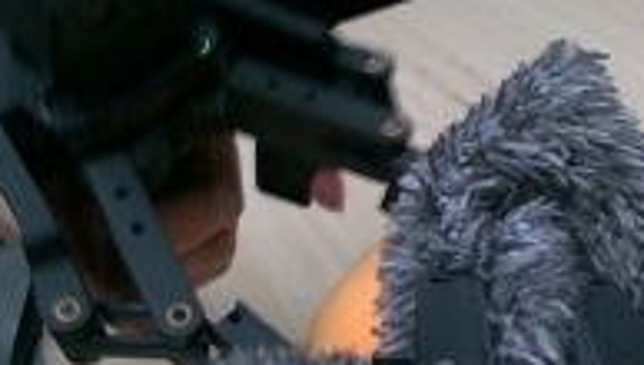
Input: From the camera, how far is point <127, 240>, in millimetres? Digits only.
Output: 168
Input: From the camera, how far is point <131, 34>, in millimetres? Digits only.
Output: 195
Input: From the camera, how far is point <416, 68>, in millimetres? Digits only.
Output: 501
Input: From the camera, how far is point <4, 54>, in millimetres? Digits only.
Output: 193
